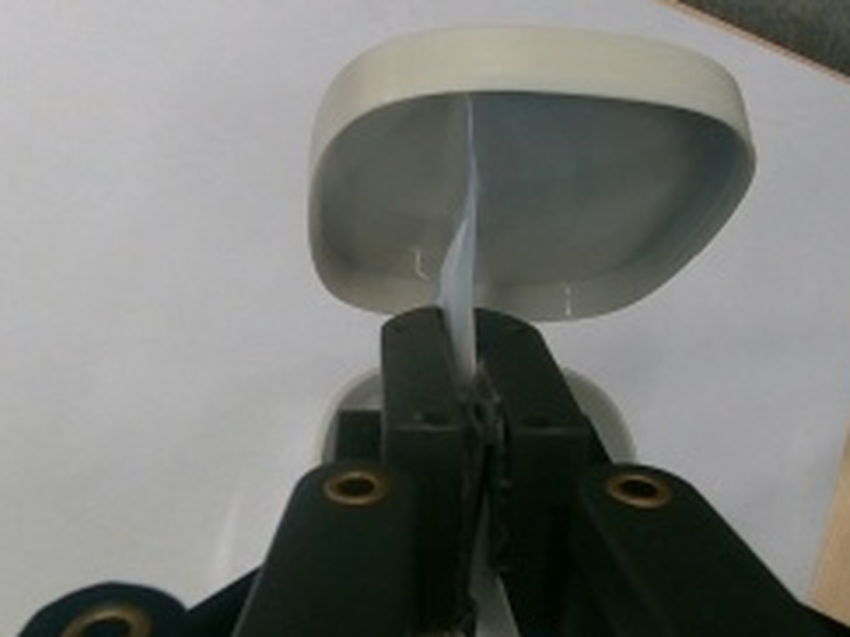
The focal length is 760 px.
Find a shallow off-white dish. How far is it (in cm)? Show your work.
Pixel: (533, 166)
Edges: (313, 163), (750, 183)
Size in pixels = sqrt((750 - 313)^2 + (183 - 163)^2) = 437 px
Physical size: about 7.1 cm
Depth = focal length * physical size / size in pixels = 760 * 7.1 / 437 = 12.3 cm
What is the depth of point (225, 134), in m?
0.301
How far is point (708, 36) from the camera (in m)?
0.343
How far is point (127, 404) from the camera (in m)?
0.266
